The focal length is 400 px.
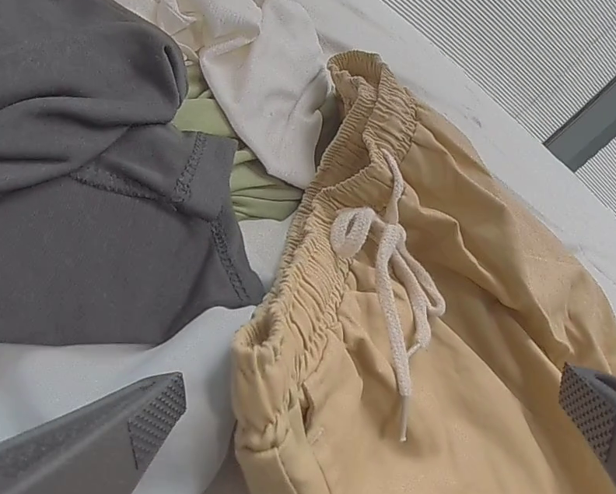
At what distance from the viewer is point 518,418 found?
222 millimetres

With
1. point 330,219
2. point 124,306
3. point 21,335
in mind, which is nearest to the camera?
point 21,335

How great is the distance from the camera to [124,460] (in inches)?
2.97

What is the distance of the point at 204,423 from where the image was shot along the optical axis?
4.41 inches

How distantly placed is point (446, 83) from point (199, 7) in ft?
2.050

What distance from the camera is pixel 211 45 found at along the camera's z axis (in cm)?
21.2

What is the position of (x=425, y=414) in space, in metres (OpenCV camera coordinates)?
(0.056, 0.085, 0.191)

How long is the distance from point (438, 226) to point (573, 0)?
1.165 m

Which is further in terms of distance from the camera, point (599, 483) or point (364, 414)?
point (599, 483)

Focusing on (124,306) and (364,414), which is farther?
(364,414)

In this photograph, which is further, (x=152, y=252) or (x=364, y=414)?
(x=364, y=414)

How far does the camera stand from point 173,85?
0.157 m

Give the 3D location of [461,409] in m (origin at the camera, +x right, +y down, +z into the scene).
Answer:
(0.082, 0.093, 0.209)

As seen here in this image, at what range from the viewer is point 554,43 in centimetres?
97.0

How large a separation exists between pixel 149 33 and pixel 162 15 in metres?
0.063

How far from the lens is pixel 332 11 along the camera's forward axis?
512mm

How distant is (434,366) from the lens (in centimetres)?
21.4

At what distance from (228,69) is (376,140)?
0.312ft

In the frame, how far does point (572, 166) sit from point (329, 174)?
1383 millimetres

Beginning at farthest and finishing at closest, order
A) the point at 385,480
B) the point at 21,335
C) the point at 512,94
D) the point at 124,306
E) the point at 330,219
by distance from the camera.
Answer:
the point at 512,94
the point at 330,219
the point at 385,480
the point at 124,306
the point at 21,335

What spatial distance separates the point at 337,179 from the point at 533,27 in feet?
3.783

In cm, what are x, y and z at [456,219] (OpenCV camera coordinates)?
(8.9, -1.5, 23.2)

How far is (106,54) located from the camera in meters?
0.135
